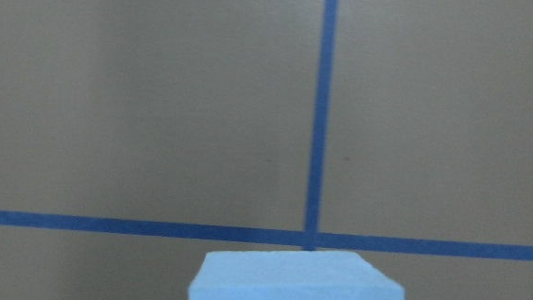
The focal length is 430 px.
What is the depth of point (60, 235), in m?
0.297
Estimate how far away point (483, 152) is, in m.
0.300
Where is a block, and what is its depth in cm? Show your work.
Pixel: (237, 284)
Endpoints: (191, 285), (399, 285)
Size in the image = 399 - 191 = 208 px
Real size: about 6.0 cm
Depth = focal length * real size / size in the image = 430 * 6.0 / 208 = 12.4 cm
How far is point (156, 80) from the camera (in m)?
0.312
